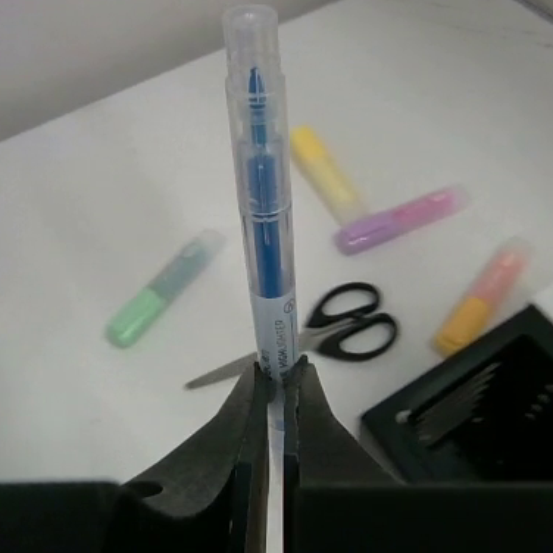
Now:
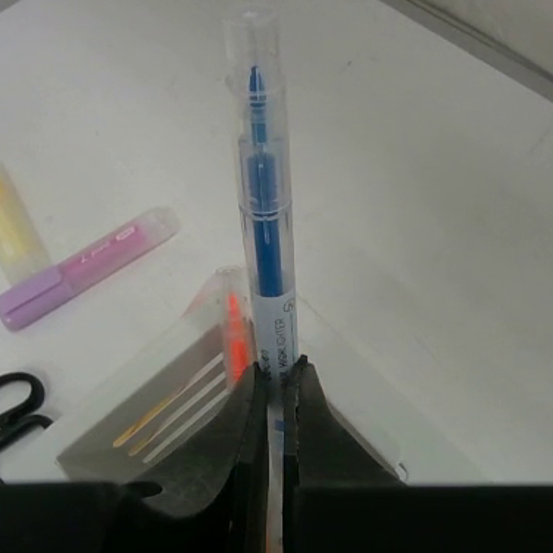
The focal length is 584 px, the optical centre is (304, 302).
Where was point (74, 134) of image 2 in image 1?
[372, 121]
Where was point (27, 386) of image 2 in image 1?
[368, 293]
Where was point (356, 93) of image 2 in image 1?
out of view
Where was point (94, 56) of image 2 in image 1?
[379, 66]
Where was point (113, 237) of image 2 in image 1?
[428, 199]
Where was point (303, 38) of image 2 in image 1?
[552, 81]
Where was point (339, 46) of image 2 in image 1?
out of view
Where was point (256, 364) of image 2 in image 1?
on the gripper
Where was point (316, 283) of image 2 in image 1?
out of view
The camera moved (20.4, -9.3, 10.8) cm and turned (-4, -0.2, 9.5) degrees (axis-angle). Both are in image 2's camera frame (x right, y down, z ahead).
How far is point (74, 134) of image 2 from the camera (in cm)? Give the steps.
Same point in image 1: (372, 121)
Lens distortion: small
Corrected for the turn = (372, 121) rotated by (4, 0.2, -9.5) degrees = (341, 66)
Parallax in x = 341 − 74 = 267 px
Pixels from centre = 341 − 304 = 37 px
Depth = (focal length × move right − pixels from centre × move ahead) / parallax = (584 × 20.4 − 37 × 10.8) / 267 = (11913.6 − 399.6) / 267 = 11514 / 267 = 43.1 cm
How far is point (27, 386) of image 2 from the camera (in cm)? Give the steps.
Same point in image 1: (368, 293)
Lens distortion: small
Corrected for the turn = (368, 293) rotated by (4, 0.2, -9.5) degrees = (365, 242)
Parallax in x = 365 − 27 = 338 px
Pixels from centre = 365 − 304 = 61 px
Depth = (focal length × move right − pixels from centre × move ahead) / parallax = (584 × 20.4 − 61 × 10.8) / 338 = (11913.6 − 658.8) / 338 = 11254.8 / 338 = 33.3 cm
